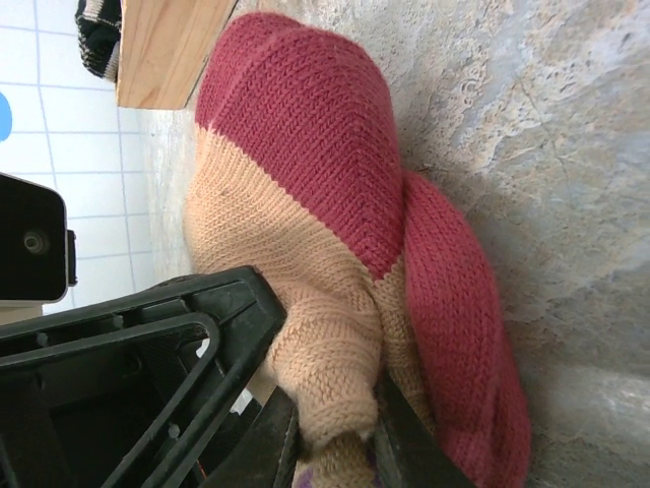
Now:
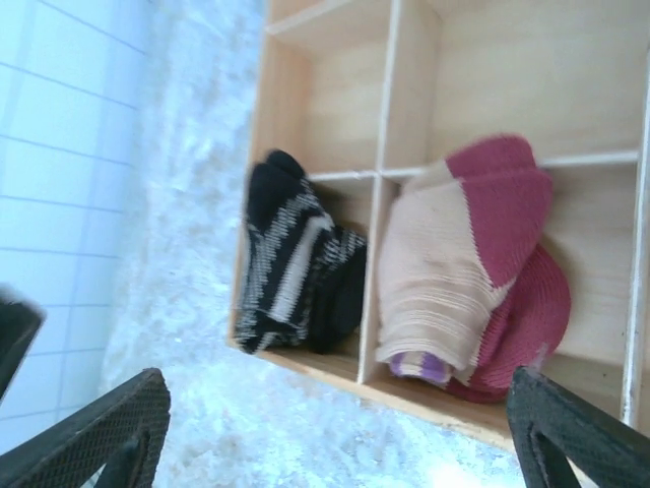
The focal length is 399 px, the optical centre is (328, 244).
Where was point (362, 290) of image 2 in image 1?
out of view
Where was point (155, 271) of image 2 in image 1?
[150, 146]
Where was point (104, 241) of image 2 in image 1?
[135, 157]
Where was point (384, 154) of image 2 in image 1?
out of view
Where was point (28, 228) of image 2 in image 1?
[72, 152]
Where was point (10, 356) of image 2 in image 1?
moved
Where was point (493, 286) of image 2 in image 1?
moved
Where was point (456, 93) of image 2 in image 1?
out of view
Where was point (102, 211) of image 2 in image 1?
[127, 132]
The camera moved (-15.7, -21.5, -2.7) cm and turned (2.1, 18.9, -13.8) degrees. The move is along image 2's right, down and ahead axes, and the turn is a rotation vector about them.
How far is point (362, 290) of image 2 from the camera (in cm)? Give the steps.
Same point in image 1: out of view, so can't triangulate
Depth ≈ 24.1 cm
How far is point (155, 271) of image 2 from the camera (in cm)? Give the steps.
Same point in image 1: (150, 146)
Lens distortion: small
Corrected for the turn = (150, 146) rotated by (-2.1, -18.9, 13.8) degrees = (-1, 75)
Disparity in y = 75 − 271 = -196 px
Pixels from centre = 75 − 244 = -169 px
Depth = (focal length × move down − pixels from centre × move ahead) / disparity = (399 × (-21.5) − (-169) × (-2.7)) / (-196) = (-8578.5 − 456.3) / (-196) = -9034.8 / (-196) = 46.1 cm
